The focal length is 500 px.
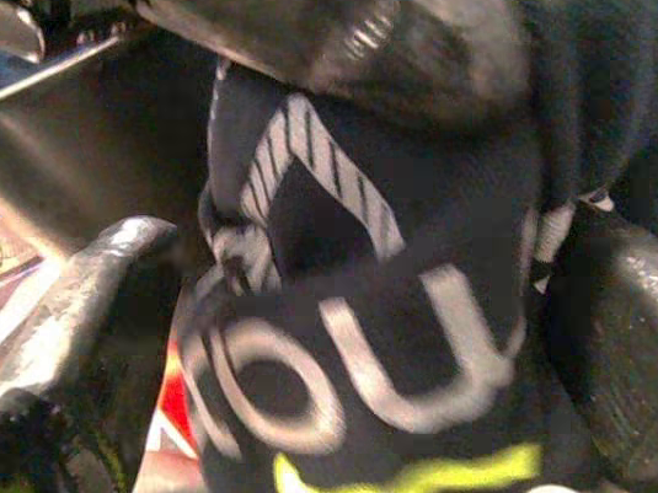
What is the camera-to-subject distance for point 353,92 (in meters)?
0.069

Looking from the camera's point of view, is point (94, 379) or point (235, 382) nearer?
point (94, 379)

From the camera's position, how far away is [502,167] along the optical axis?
0.067 m

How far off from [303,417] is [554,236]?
5.1 centimetres

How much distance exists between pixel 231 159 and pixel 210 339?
0.035 metres

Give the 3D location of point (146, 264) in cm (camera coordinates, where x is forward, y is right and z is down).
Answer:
(7.9, -2.9, 0.3)

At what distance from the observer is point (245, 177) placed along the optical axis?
0.291 ft

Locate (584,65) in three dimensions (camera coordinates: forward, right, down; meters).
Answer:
(0.065, 0.033, -0.023)

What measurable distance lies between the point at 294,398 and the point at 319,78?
0.053 metres

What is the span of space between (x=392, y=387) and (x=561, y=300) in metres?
0.032

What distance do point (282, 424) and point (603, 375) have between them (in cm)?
5.3

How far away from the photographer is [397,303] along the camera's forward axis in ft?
0.239

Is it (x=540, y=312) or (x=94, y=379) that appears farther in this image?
(x=540, y=312)

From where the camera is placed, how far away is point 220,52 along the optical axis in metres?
0.077

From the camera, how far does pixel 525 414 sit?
0.081 metres

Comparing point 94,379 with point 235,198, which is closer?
point 94,379

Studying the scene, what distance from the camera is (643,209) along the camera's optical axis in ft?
0.316

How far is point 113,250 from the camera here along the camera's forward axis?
7.5 cm

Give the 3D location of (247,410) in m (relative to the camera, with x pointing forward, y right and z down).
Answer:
(0.094, -0.016, 0.031)

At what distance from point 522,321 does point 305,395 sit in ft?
0.122

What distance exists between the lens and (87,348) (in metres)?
0.059
